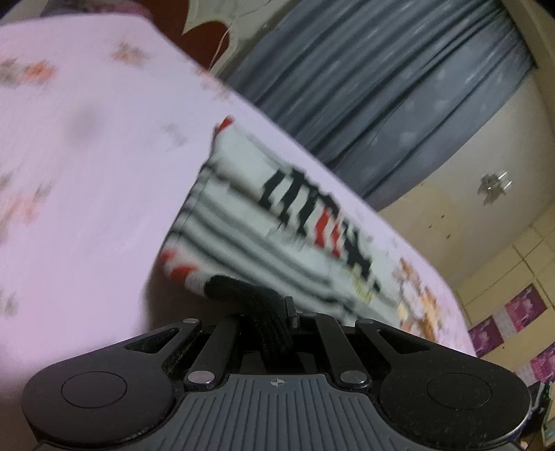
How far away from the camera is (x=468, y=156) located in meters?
1.65

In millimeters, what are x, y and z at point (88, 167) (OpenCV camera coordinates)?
(-181, -68, 190)

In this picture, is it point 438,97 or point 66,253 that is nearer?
point 66,253

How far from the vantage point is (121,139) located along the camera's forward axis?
0.24 metres

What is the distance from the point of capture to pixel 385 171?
1.78 metres

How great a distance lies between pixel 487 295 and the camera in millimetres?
2161

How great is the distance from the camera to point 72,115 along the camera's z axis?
194 millimetres

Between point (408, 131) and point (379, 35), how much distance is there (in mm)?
728

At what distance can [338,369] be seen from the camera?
0.06 metres

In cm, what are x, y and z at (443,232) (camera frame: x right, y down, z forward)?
(159.0, -5.8, 209.2)

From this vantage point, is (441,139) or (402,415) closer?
(402,415)

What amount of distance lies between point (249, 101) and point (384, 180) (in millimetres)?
1143

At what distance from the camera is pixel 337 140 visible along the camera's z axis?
1.66 meters

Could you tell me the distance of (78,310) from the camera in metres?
0.12

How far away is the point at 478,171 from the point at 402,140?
894mm

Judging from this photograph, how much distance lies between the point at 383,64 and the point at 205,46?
1177mm

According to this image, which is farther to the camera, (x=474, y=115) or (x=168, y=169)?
(x=474, y=115)

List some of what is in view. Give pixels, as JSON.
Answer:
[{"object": "small striped garment", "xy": [250, 222]}]
